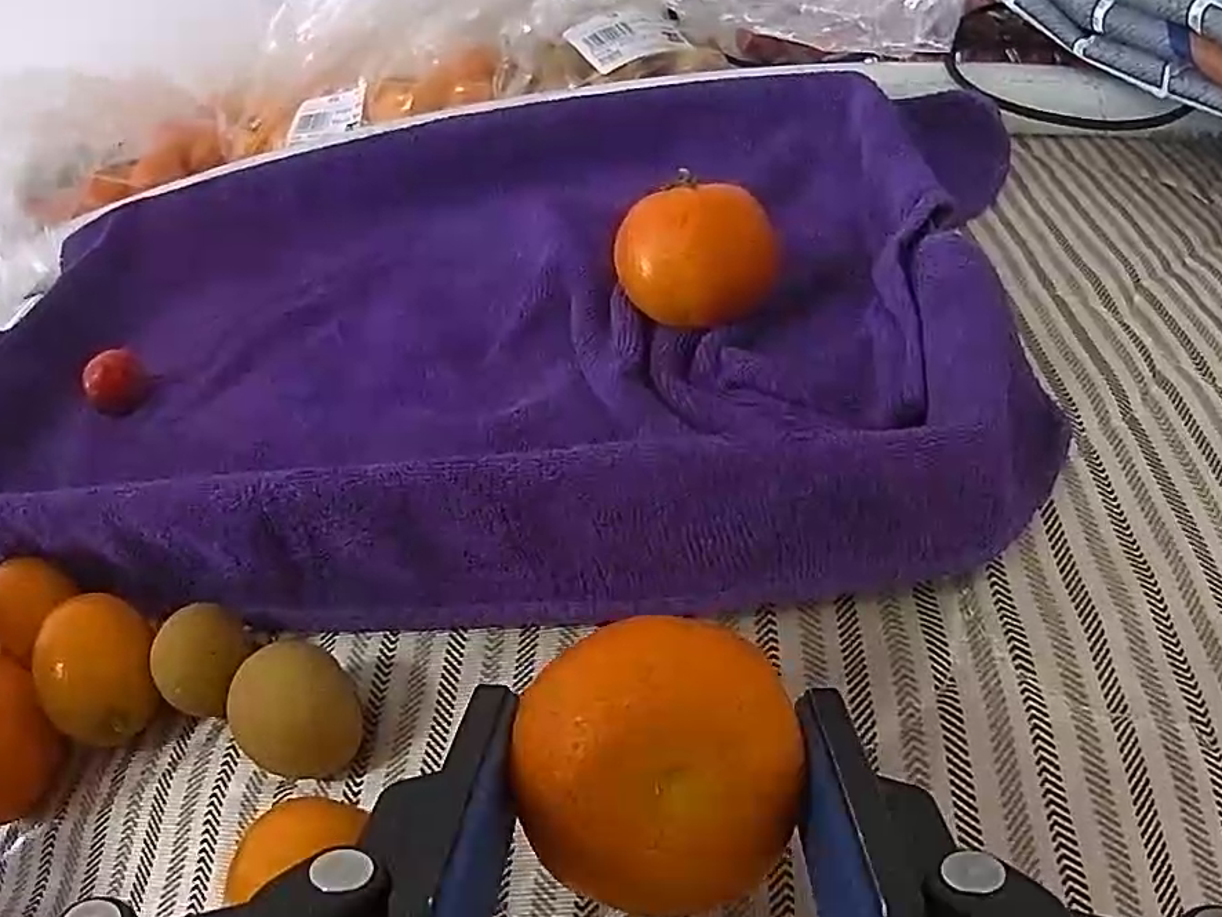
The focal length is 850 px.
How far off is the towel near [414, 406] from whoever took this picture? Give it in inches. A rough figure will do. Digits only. 9
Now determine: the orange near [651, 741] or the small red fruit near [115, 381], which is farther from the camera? small red fruit
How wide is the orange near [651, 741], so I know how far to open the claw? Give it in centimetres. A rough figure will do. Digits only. 4
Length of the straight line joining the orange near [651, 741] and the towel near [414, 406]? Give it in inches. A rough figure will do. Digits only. 6
